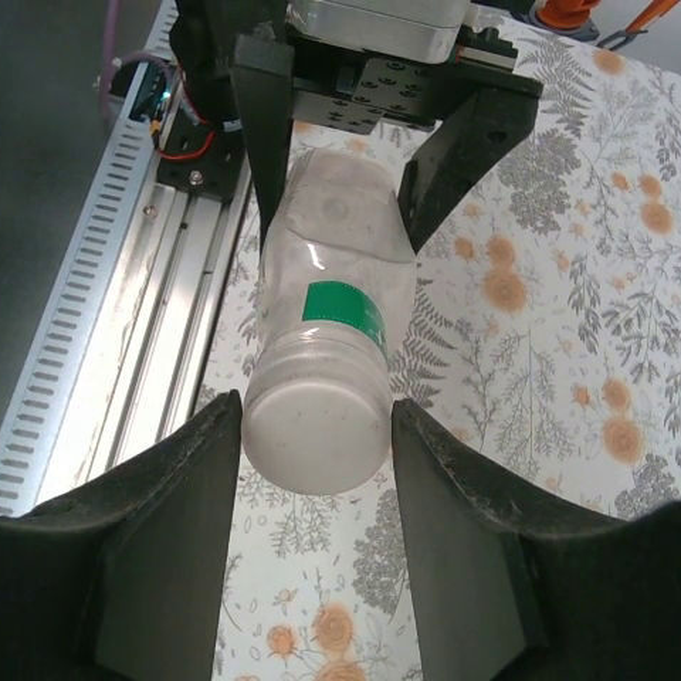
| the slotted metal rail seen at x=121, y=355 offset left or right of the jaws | left 158 millimetres |
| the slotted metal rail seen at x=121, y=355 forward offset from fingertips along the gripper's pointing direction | 193 millimetres |
